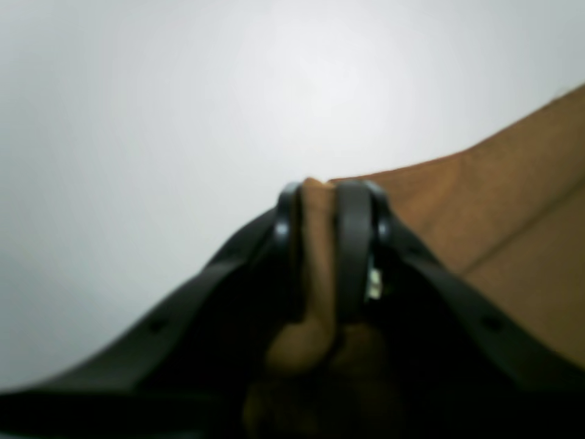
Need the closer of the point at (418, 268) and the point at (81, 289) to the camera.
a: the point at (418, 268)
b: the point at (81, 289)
a: the point at (418, 268)
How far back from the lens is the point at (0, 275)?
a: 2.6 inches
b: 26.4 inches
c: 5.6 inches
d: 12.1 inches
c: 5.6 inches
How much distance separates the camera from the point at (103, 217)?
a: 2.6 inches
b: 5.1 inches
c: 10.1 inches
b: 5.1 inches
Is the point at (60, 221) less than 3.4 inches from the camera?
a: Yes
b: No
b: No
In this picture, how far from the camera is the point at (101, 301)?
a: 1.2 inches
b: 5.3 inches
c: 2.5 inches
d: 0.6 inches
b: 5.3 inches
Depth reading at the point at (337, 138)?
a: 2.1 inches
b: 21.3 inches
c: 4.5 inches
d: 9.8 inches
c: 4.5 inches
